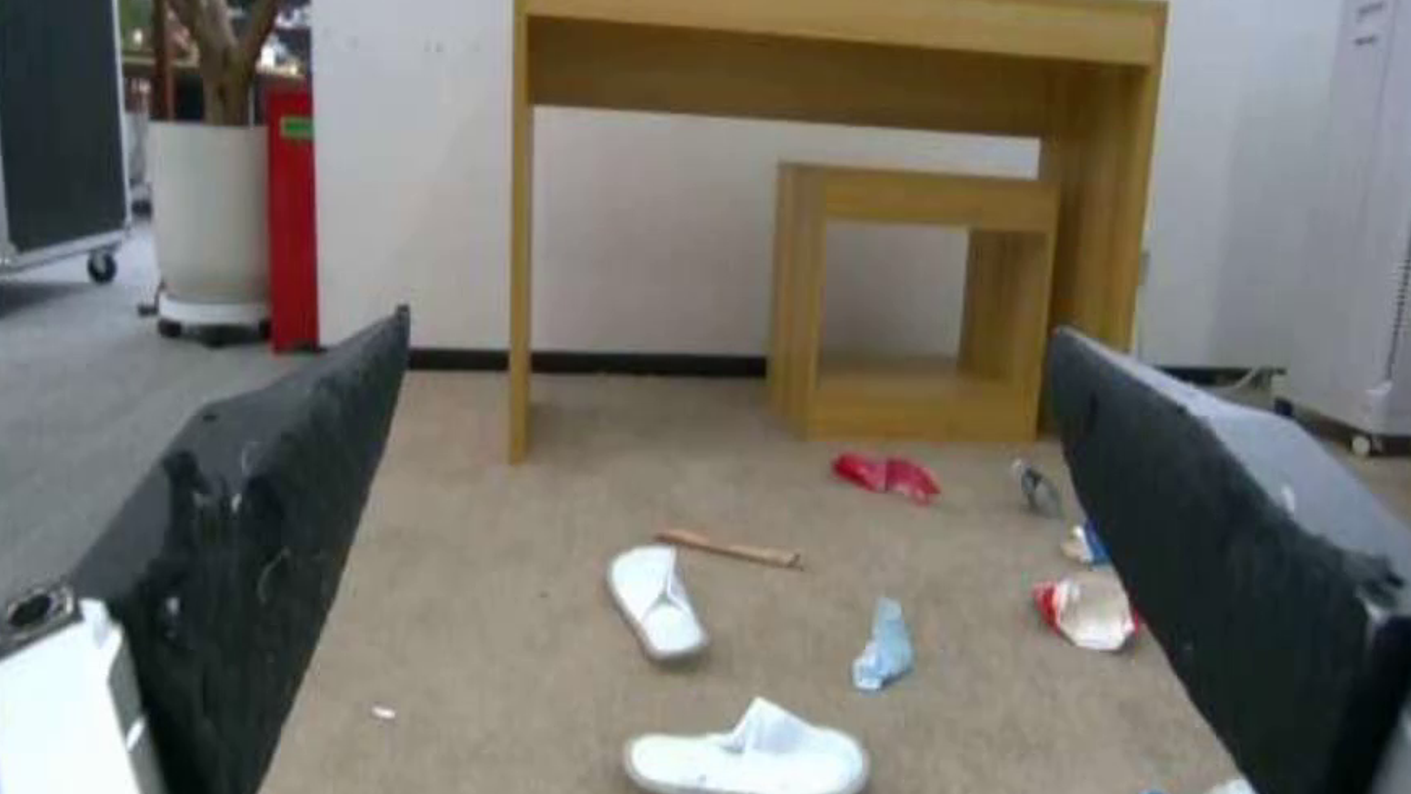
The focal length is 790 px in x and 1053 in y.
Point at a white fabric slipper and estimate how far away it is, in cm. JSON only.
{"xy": [781, 762], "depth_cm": 84.7}
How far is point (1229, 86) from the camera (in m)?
2.37
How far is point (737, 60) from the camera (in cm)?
183.1
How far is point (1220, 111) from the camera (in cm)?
237.3
